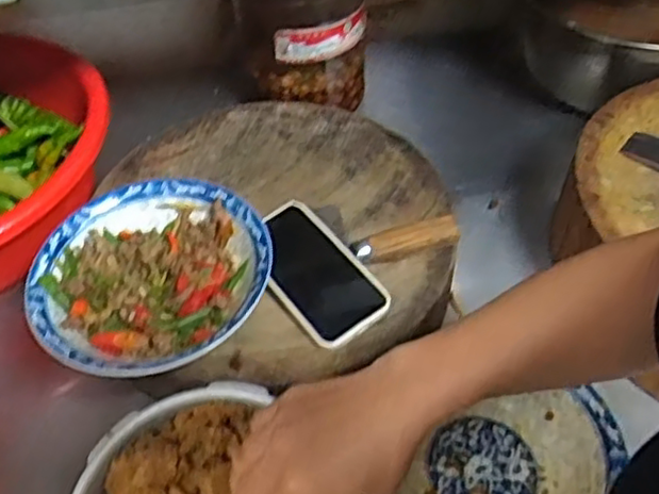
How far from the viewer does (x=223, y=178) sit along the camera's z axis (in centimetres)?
78.6

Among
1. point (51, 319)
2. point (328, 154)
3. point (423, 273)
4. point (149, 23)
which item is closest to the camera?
point (51, 319)

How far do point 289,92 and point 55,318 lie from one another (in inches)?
17.27

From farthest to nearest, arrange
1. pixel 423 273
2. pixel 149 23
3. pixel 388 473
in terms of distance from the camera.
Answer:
pixel 149 23, pixel 423 273, pixel 388 473

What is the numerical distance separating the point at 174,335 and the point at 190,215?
0.13m

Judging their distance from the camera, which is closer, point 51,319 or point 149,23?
point 51,319

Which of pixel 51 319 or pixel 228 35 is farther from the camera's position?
pixel 228 35

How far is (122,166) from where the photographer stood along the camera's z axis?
82.0 centimetres

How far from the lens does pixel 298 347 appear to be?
24.73 inches

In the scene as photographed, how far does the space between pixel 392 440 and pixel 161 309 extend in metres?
0.28

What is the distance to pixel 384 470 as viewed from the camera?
1.362ft

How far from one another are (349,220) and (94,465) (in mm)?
352

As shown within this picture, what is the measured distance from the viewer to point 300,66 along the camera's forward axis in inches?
34.22

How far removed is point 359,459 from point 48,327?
1.009ft

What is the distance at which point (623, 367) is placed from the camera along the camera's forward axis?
0.44 m

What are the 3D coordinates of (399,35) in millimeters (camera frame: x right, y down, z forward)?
(120, -361, 1165)

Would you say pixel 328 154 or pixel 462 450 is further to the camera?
pixel 328 154

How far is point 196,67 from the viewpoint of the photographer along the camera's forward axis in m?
1.07

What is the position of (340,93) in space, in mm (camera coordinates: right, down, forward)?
(14, -205, 914)

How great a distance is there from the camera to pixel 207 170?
80.1 centimetres

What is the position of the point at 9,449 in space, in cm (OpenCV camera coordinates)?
(-29.9, 18.8, 65.8)

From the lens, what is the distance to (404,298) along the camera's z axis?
2.213 feet

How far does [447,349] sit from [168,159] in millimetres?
491
